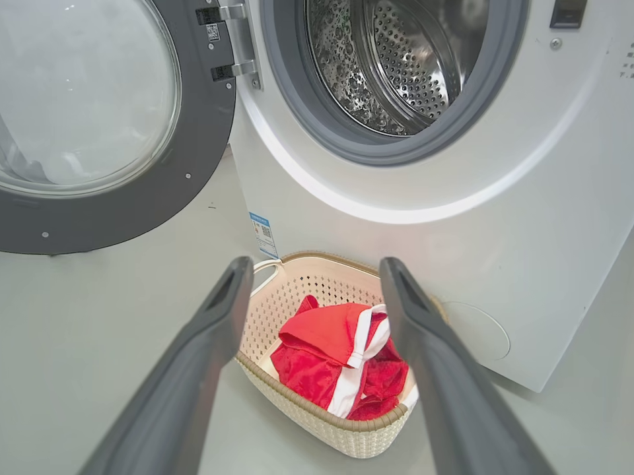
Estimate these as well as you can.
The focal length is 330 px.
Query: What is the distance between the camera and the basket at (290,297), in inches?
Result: around 21.7 in
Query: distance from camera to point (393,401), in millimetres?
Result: around 442 mm
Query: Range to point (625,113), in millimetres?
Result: around 266 mm
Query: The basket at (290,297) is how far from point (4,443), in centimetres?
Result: around 51.3 cm
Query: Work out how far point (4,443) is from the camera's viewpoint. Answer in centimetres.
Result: around 45.0 cm
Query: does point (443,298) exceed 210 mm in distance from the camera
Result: yes
